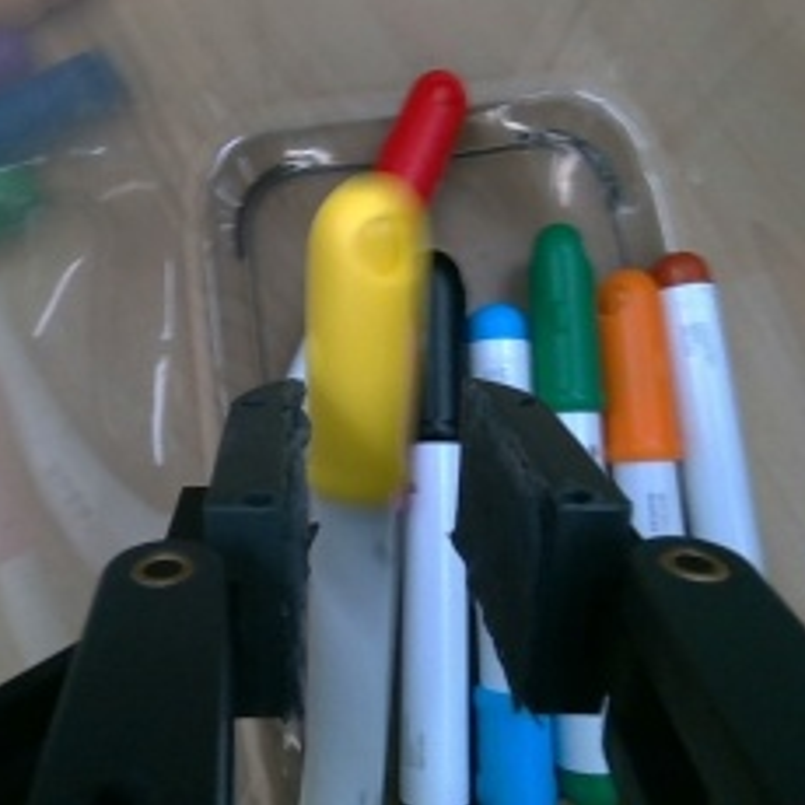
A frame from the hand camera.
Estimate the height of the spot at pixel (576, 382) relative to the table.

2.1 centimeters.

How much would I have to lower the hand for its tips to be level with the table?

8.2 centimeters.

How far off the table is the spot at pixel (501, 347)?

1.9 centimeters.

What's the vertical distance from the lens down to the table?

19.4 centimeters.

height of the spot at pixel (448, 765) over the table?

2.1 centimeters.

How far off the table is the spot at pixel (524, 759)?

1.8 centimeters.

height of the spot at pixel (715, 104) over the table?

0.0 centimeters.

